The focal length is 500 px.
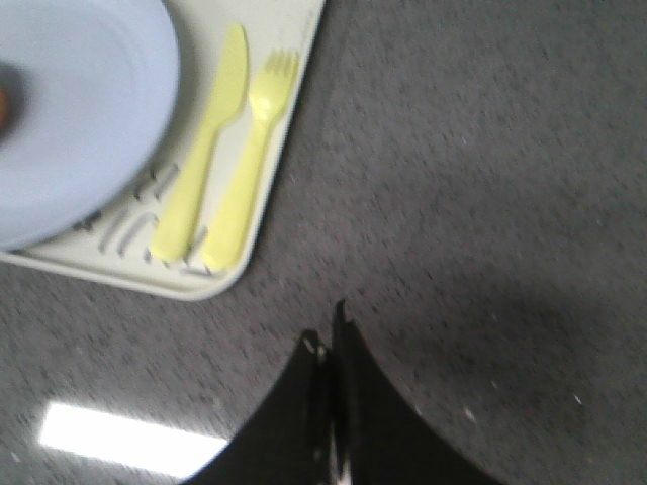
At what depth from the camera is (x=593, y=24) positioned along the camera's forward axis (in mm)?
338

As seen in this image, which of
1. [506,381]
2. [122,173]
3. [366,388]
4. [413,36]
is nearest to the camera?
[366,388]

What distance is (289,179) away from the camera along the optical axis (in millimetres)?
315

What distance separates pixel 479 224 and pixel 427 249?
0.04 m

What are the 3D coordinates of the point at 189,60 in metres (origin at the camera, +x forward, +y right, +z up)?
(0.333, -0.087, 0.114)

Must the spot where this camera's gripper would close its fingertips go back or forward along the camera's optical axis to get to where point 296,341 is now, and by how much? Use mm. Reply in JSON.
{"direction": "forward", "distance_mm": 174}

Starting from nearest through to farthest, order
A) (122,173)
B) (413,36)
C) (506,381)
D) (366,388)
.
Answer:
(366,388)
(506,381)
(122,173)
(413,36)

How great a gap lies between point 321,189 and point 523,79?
152 millimetres

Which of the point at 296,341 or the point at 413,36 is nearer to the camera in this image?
the point at 296,341

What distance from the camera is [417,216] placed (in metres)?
0.31

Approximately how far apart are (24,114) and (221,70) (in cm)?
13.1

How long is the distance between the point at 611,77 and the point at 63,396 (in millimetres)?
389

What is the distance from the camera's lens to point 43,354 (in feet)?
0.95

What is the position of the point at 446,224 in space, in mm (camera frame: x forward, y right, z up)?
(307, 78, 4)

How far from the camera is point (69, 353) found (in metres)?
0.29

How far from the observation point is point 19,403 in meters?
0.28

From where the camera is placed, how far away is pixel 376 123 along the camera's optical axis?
0.32 meters

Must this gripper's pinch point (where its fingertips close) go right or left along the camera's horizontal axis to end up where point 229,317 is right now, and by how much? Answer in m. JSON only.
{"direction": "left", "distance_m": 0.056}

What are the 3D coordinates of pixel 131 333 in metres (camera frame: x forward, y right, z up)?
(0.292, -0.110, -0.060)

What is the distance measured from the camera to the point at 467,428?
27.9 centimetres

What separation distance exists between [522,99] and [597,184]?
71 millimetres

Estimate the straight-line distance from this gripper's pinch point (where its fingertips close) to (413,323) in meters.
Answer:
0.18

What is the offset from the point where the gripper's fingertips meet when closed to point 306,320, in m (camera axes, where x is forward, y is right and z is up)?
(0.178, -0.011, -0.021)

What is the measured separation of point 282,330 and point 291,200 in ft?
0.26

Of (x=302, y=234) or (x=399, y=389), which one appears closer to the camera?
(x=399, y=389)

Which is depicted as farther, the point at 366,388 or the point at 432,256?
the point at 432,256

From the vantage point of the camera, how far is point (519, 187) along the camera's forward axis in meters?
0.31
